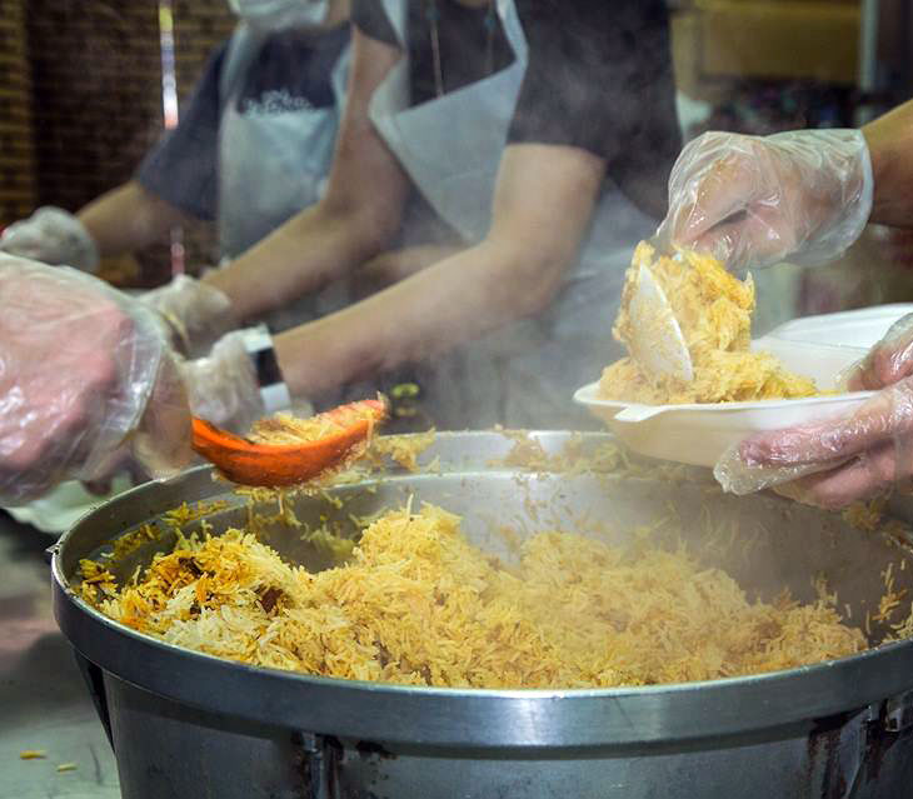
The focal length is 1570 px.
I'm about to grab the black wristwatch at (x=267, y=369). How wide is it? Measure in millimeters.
25 millimeters.
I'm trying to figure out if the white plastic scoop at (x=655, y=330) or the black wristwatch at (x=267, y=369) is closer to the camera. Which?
The white plastic scoop.
